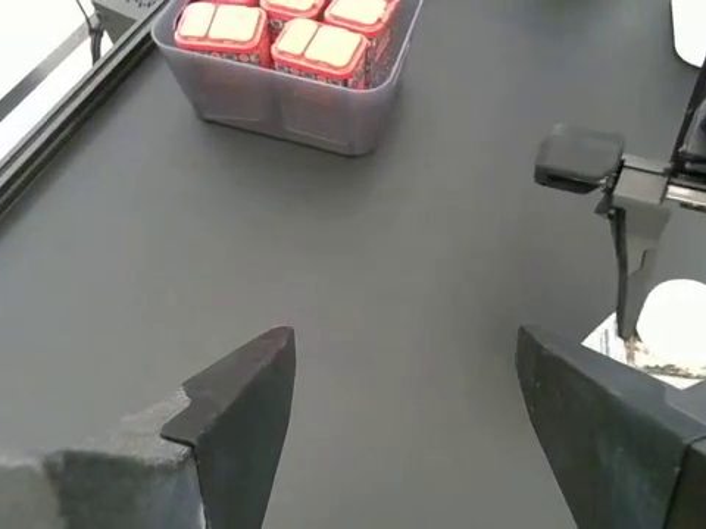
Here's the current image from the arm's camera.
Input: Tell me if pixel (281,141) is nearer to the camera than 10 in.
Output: no
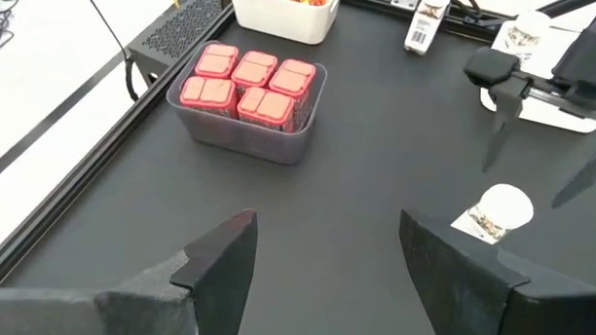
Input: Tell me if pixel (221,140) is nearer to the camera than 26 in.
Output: yes
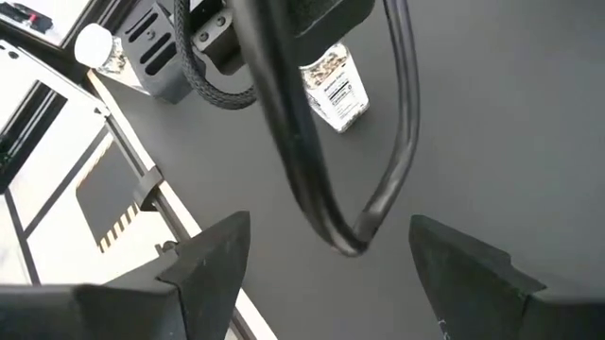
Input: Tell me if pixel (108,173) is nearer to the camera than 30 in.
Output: yes
